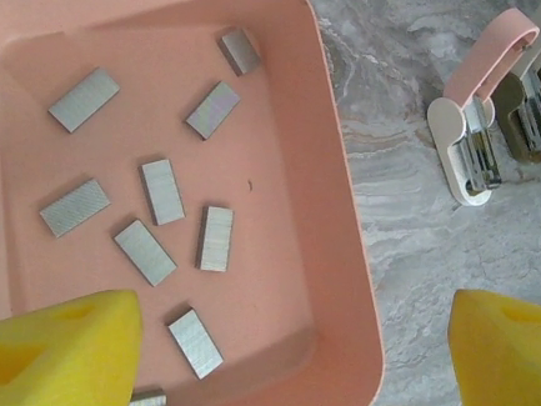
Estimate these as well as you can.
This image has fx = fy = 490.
How far laterally do the gripper fingers have to travel to be aligned with the salmon-pink tray near (337,158)? Answer in centimeters.
right: 1.8 cm
How far forward is the salmon-pink tray near (337,158), measured from the fingertips along where the gripper points? Answer in centimeters.
11.0 cm
